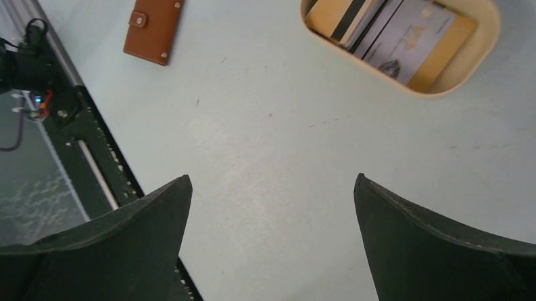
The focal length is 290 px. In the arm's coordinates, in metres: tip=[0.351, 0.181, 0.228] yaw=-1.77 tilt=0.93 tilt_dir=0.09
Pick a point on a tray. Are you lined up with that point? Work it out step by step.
Tray: at (489, 30)
Going straight down, the gripper lands at: (337, 161)
Gap right in the image ≈ 0.146 m
Gap up in the image ≈ 0.127 m
Image right, in the arm's axes = (cos(yaw), sin(yaw)) = (cos(-1.77), sin(-1.77)) = (-0.198, -0.980)
Image up, in the arm's axes = (-sin(yaw), cos(yaw)) = (0.980, -0.198)
Move = gap right · image right + gap up · image up = 0.146 · (-0.198, -0.980) + 0.127 · (0.980, -0.198) = (0.096, -0.168) m
New position = tip + move = (0.351, 0.181) + (0.096, -0.168) = (0.447, 0.013) m
Distance to move = √(0.096² + (-0.168)²) = 0.193 m
Lined up (within 0.02 m)? 0.193 ≥ 0.02, so no
